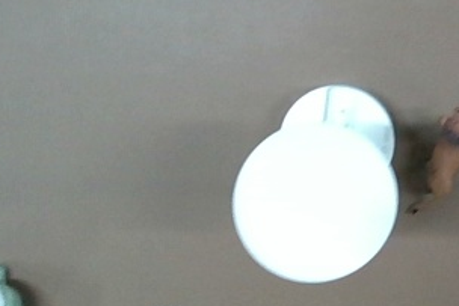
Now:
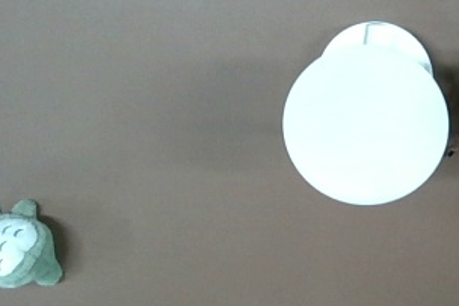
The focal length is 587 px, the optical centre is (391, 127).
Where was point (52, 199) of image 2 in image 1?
[21, 263]
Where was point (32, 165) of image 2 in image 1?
[1, 229]
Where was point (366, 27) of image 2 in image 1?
[327, 92]
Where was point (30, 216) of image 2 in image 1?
out of view
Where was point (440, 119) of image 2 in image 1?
[389, 194]
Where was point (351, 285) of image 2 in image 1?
out of view
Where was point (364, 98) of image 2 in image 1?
[314, 176]
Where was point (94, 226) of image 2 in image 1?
[63, 289]
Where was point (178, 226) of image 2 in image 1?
[148, 288]
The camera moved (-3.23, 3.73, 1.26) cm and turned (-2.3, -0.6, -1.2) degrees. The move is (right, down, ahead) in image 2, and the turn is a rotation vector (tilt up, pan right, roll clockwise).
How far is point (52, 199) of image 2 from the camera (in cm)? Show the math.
Match in image 1: (21, 263)
Lens distortion: too large to triangulate
Estimated depth ~ 64.9 cm
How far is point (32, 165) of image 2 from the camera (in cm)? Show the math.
Match in image 1: (1, 229)
Lens distortion: too large to triangulate
Estimated depth ~ 64.2 cm
